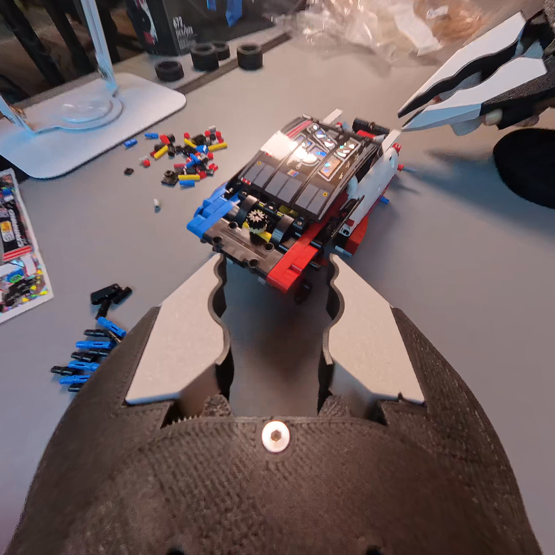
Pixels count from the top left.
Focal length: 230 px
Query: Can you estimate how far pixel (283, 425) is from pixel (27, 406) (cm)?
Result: 19.8 centimeters
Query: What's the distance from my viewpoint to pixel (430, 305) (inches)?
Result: 7.4 inches
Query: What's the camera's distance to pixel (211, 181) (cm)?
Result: 26.0 centimeters
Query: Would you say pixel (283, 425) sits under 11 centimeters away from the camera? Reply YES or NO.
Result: YES
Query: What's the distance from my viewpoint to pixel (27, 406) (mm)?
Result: 151 millimeters
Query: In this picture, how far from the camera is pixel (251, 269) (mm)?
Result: 150 millimeters
